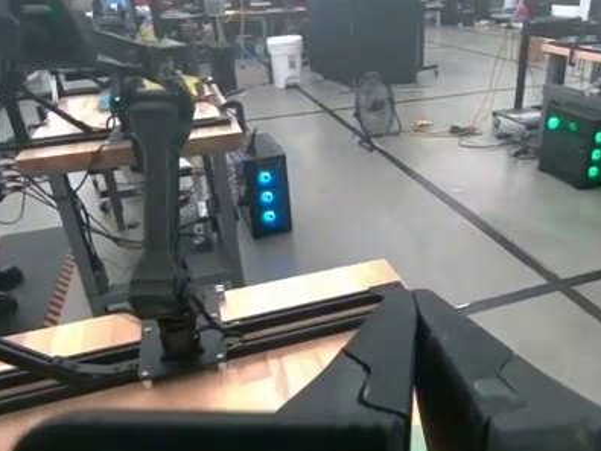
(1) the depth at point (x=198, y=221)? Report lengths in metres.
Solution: 2.48 metres
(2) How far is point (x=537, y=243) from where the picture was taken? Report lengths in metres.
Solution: 2.68 metres
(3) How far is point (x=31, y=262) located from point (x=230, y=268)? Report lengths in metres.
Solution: 1.24 metres
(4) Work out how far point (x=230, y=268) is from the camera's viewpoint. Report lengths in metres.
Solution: 2.26 metres
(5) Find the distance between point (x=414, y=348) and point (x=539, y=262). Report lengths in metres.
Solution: 2.73 metres
